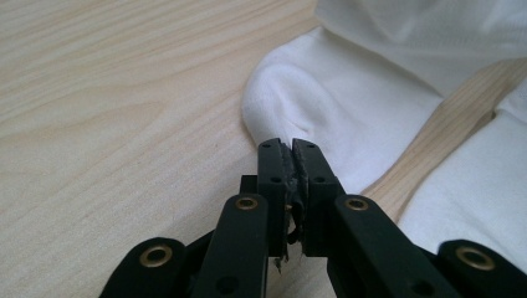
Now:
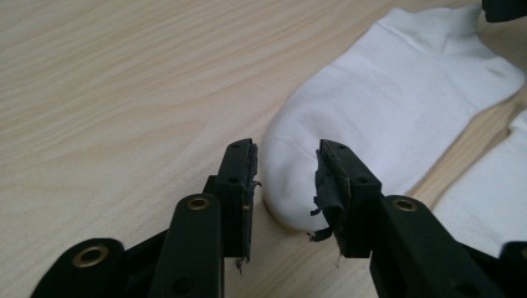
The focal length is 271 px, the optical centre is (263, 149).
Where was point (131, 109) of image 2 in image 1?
[84, 89]
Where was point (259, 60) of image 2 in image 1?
[230, 38]
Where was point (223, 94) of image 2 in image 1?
[188, 74]
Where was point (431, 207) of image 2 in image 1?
[411, 194]
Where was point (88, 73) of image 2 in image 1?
[39, 50]
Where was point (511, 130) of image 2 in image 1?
[496, 113]
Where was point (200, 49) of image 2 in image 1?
[166, 26]
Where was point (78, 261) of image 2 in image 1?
on the gripper
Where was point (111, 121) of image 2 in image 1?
[61, 101]
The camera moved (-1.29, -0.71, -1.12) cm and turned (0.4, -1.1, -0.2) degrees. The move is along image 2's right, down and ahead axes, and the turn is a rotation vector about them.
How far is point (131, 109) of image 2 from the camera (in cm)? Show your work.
Match in image 1: (84, 89)
Lens distortion: small
Without the rotation = (84, 89) rotated by (-0.4, 1.1, 0.2) degrees = (92, 91)
Disparity in x = 92 - 131 = -39 px
Pixels from centre = 92 - 263 = -171 px
Depth = (focal length · move right - pixels from centre · move ahead) / disparity = (271 · (-1.29) - (-171) · (-1.12)) / (-39) = (-349.59 - 191.52) / (-39) = -541.11 / (-39) = 13.9 cm
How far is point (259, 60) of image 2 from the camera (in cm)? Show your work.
Match in image 1: (230, 38)
Lens distortion: small
Without the rotation = (230, 38) rotated by (-0.4, 1.1, 0.2) degrees = (236, 40)
Disparity in x = 236 - 259 = -23 px
Pixels from centre = 236 - 263 = -27 px
Depth = (focal length · move right - pixels from centre · move ahead) / disparity = (271 · (-1.29) - (-27) · (-1.12)) / (-23) = (-349.59 - 30.24) / (-23) = -379.83 / (-23) = 16.5 cm
